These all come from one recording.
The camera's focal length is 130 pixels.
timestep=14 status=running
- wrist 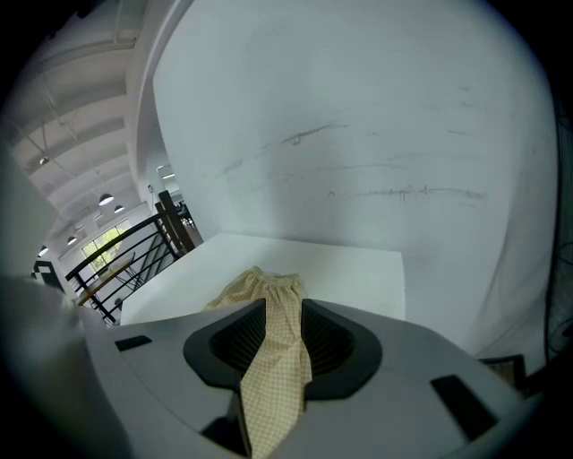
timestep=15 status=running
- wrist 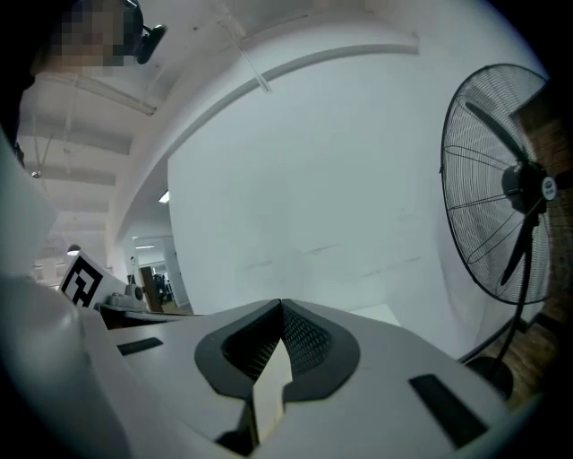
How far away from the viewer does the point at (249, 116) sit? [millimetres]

around 652 millimeters

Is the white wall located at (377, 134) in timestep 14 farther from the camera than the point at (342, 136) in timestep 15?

no

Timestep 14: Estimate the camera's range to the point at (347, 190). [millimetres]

around 288 millimeters

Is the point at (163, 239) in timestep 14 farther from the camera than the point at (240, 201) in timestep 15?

yes

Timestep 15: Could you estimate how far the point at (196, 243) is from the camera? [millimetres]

around 791 millimeters

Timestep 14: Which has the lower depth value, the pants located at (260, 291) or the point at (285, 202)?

the pants located at (260, 291)

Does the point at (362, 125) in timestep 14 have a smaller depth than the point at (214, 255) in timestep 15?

yes

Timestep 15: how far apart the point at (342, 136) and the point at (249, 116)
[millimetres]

around 555 millimeters

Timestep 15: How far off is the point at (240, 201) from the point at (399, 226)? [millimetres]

around 731 millimeters

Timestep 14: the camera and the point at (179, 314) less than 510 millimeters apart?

yes

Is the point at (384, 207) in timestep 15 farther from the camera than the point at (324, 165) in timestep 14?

yes

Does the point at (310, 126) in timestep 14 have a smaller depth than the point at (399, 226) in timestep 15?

yes

